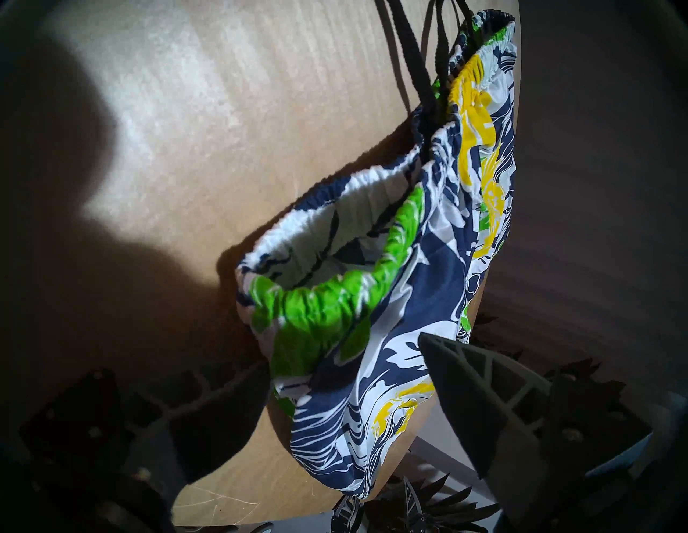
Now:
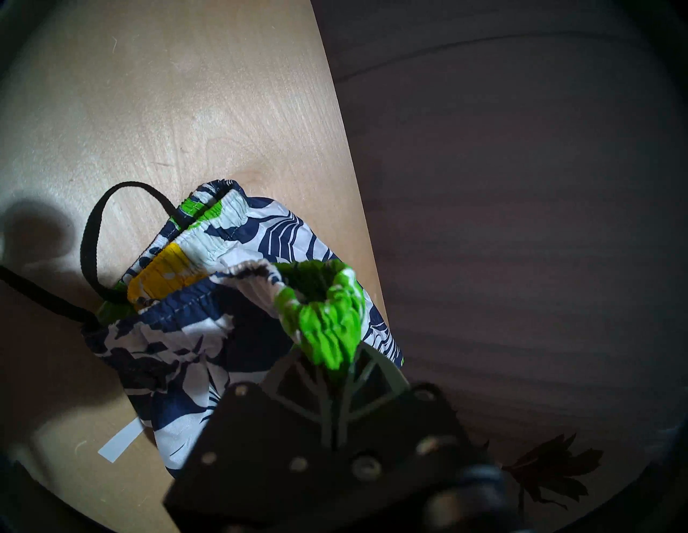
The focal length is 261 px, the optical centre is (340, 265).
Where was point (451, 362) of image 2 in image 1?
[506, 270]
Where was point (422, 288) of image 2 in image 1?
hidden
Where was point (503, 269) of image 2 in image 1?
[584, 182]
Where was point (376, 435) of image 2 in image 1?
on the gripper
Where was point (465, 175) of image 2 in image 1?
[569, 81]
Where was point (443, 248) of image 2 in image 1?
[533, 150]
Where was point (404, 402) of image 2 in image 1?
on the gripper
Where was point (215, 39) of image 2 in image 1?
out of view
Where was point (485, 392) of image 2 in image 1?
[529, 304]
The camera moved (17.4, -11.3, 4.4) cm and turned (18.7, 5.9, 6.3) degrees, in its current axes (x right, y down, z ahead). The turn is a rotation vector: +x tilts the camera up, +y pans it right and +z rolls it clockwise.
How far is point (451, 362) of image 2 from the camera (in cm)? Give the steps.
Match in image 1: (506, 270)
Lens distortion: too large to triangulate
Depth: about 117.5 cm
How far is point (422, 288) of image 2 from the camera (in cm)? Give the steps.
Match in image 1: hidden, so can't triangulate
Depth: about 105.7 cm
